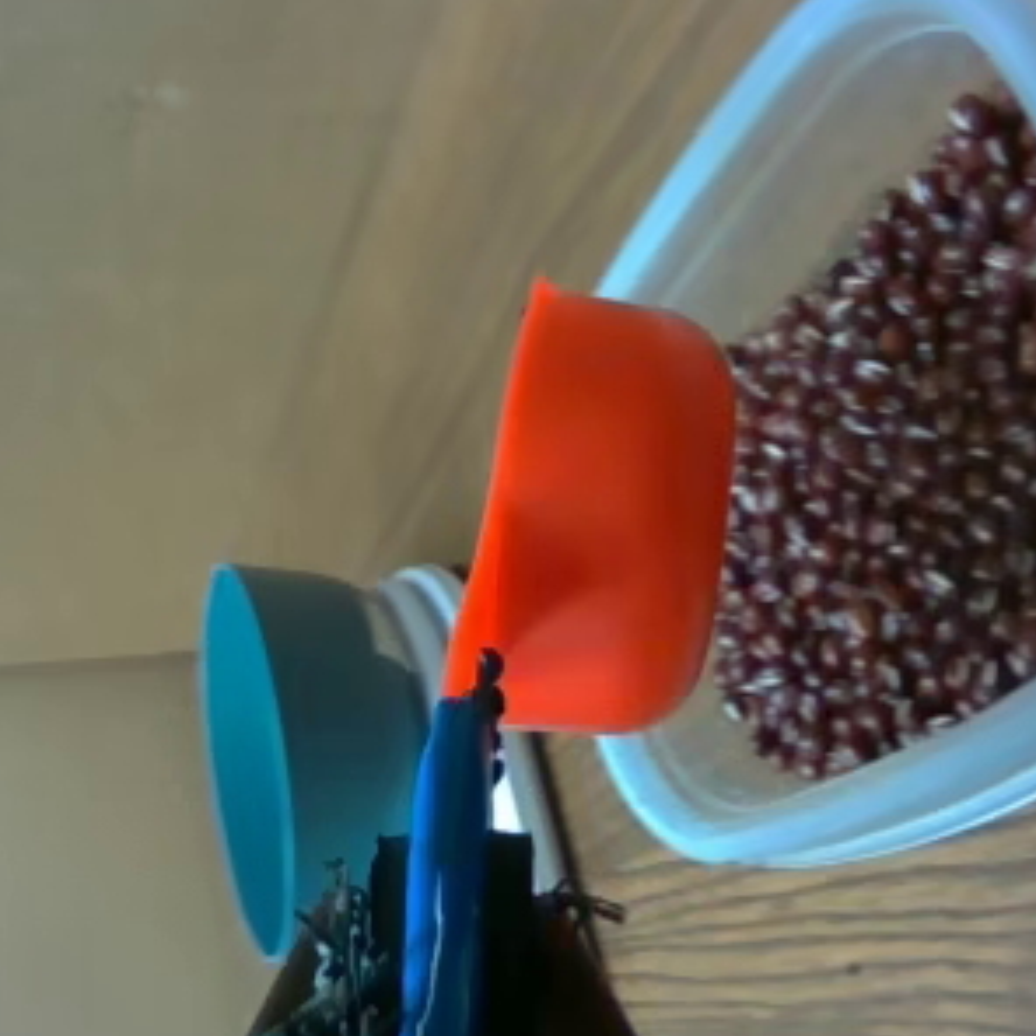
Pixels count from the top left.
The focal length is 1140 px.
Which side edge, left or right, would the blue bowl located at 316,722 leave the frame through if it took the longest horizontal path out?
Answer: Right.
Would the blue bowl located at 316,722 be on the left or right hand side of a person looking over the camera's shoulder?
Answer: Left.
